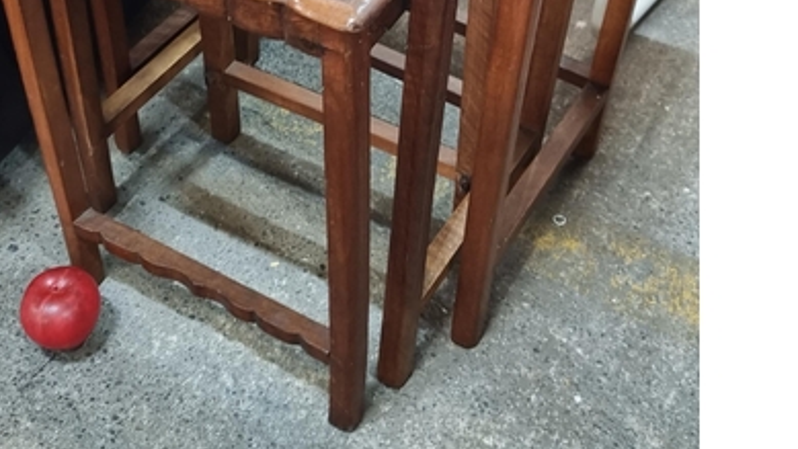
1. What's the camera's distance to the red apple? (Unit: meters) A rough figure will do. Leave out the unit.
1.3
